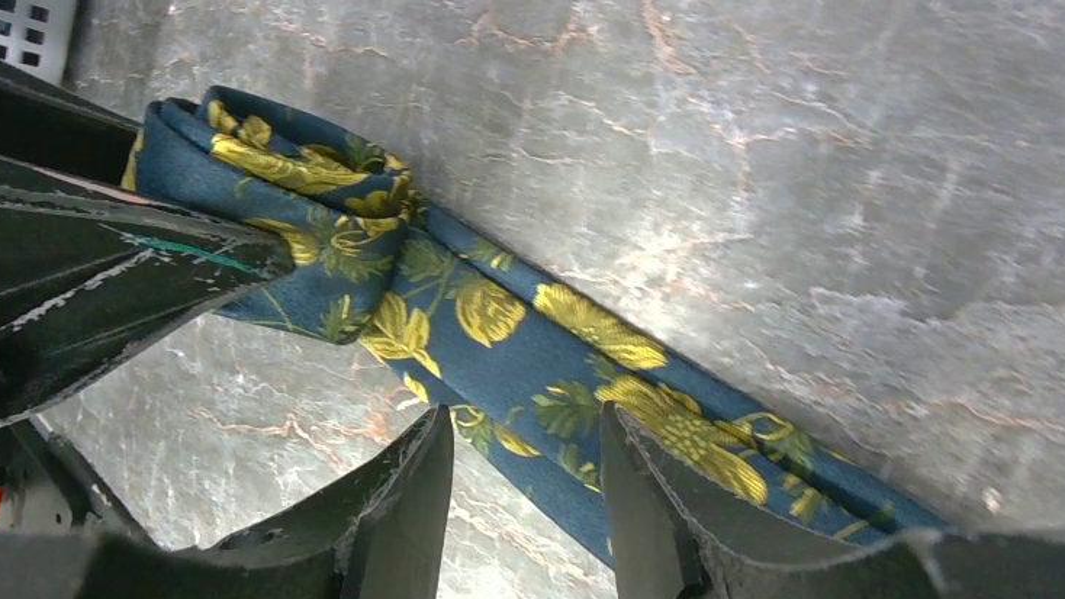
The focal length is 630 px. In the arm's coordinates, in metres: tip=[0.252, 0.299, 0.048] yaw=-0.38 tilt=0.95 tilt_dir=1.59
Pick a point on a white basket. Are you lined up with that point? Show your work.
White basket: at (36, 39)
Going straight down, the gripper lands at: (577, 406)
Gap right in the image ≈ -0.266 m
Gap up in the image ≈ 0.154 m
Image right, in the arm's axes = (cos(yaw), sin(yaw)) = (cos(-0.38), sin(-0.38)) = (0.929, -0.371)
Image up, in the arm's axes = (-sin(yaw), cos(yaw)) = (0.371, 0.929)
Move = gap right * image right + gap up * image up = -0.266 * (0.929, -0.371) + 0.154 * (0.371, 0.929) = (-0.190, 0.242) m
Goal = tip + move = (0.252, 0.299) + (-0.190, 0.242) = (0.062, 0.541) m
Distance to move = sqrt((-0.190)^2 + 0.242^2) = 0.308 m
Lined up (within 0.02 m)? 0.308 >= 0.02, so no
